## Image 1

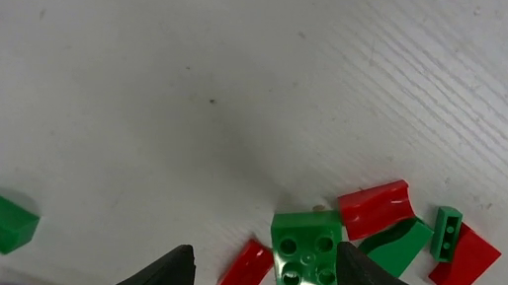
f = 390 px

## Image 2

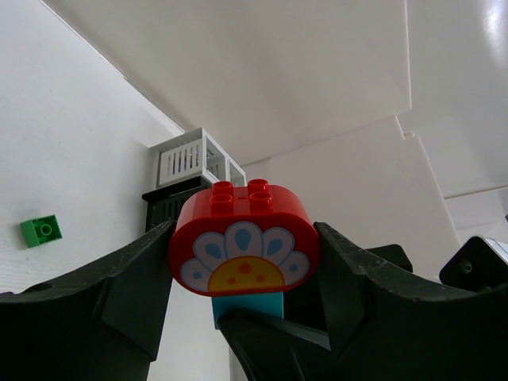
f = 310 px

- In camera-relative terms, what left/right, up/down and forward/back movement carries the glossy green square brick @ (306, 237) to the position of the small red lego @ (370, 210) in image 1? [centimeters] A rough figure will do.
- right by 3 cm, up by 1 cm and forward by 0 cm
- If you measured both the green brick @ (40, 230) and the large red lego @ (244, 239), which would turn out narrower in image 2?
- the green brick
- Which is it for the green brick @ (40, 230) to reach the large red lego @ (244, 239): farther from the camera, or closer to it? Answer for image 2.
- closer
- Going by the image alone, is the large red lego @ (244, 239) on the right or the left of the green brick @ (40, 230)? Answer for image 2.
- right
